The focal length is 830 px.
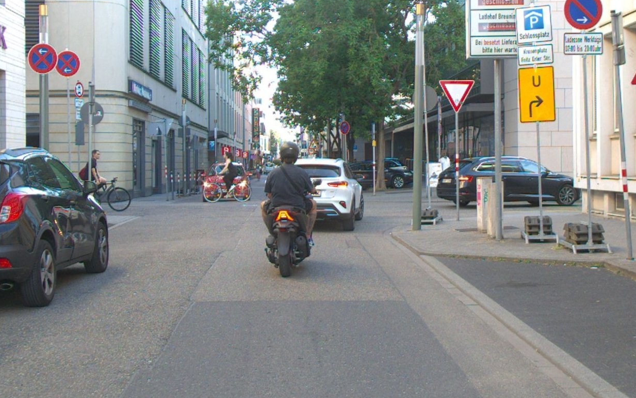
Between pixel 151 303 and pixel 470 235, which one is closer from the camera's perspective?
pixel 151 303

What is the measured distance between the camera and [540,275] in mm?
10834

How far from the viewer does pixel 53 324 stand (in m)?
7.97

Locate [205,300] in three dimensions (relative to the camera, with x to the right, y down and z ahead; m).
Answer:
(-1.25, 1.07, 9.34)

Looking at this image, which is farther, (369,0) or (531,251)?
(369,0)

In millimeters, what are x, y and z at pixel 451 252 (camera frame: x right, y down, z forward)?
(2100, 795, 13172)

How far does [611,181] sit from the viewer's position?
17.8m

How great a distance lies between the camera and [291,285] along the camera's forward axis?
10226 millimetres

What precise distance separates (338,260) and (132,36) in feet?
86.6

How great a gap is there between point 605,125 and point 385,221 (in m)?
5.53

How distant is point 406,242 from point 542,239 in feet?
8.22

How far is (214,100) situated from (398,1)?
4205 cm

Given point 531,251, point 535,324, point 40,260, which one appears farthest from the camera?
point 531,251

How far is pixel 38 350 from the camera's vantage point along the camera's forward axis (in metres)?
6.92

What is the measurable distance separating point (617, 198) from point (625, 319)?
11.2 meters

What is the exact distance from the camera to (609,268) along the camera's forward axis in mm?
11083

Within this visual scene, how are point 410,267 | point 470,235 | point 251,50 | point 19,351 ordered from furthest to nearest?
1. point 251,50
2. point 470,235
3. point 410,267
4. point 19,351

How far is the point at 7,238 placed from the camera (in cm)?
840

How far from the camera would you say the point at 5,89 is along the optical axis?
66.7 ft

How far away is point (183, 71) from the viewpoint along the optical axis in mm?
53626

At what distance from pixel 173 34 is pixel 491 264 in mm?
40071

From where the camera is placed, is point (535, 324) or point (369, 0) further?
point (369, 0)

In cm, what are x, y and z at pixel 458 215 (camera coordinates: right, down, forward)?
(375, 41, 2215)
